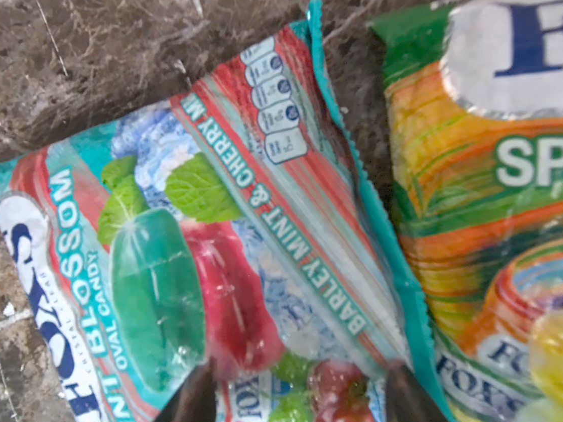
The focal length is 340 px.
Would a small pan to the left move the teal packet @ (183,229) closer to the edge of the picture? no
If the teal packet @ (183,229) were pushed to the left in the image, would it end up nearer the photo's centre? no
